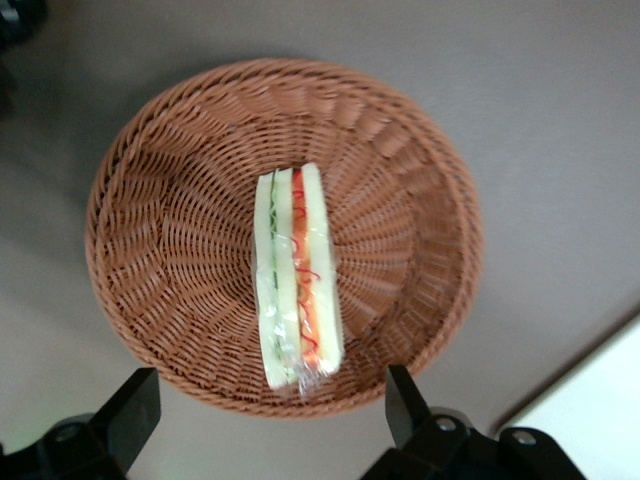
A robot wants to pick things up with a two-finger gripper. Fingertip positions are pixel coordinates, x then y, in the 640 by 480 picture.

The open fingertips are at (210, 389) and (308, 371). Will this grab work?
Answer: No

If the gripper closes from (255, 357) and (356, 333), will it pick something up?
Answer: Yes

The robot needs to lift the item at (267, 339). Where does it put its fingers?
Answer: [[241, 330], [351, 295]]

